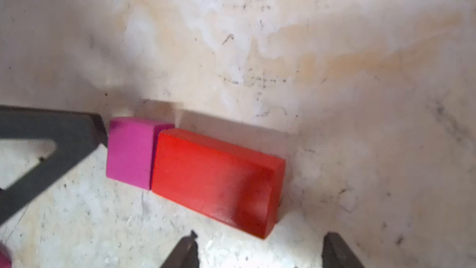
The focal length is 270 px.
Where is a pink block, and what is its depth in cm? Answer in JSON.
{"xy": [132, 146], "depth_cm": 13.2}
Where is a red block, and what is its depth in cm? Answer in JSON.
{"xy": [218, 177], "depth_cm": 11.3}
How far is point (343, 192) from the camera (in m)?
0.108
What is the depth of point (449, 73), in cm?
9.5
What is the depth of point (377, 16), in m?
0.104
